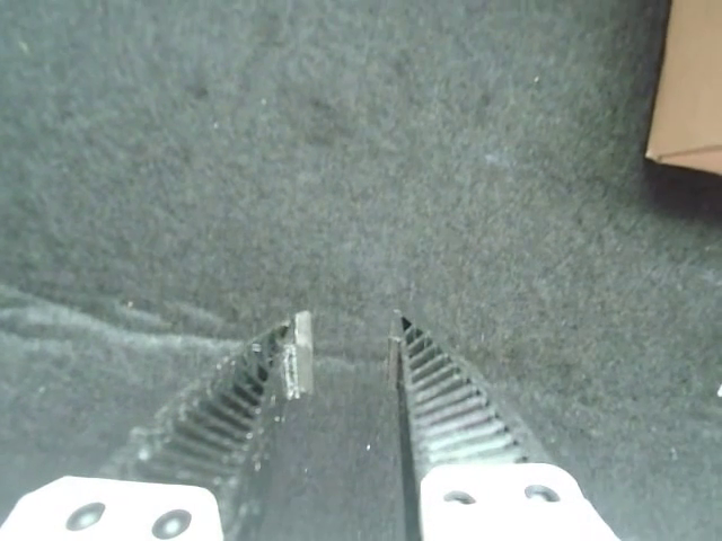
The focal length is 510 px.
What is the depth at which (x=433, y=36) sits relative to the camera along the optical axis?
0.417 feet

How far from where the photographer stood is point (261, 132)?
0.122m

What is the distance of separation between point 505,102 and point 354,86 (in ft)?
0.128

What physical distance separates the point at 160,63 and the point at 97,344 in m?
0.066

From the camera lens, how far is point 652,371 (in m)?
0.143

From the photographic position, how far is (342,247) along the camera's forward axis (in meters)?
0.127

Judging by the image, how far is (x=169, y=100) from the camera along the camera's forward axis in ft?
0.387

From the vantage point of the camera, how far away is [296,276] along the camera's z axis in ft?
0.411

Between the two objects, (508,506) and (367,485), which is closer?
(508,506)

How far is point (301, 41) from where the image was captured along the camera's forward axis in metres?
0.122

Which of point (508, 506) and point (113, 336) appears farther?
point (113, 336)

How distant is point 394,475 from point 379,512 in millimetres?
10

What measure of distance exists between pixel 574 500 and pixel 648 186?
9.7cm

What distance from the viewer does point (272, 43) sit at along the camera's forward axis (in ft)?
0.396

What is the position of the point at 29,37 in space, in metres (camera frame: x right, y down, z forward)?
(-0.070, -0.050, 0.112)

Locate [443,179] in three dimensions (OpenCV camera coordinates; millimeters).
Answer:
(23, -21, 130)

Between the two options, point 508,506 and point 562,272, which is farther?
point 562,272

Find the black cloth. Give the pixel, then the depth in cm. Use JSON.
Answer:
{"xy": [337, 147], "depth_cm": 12.5}
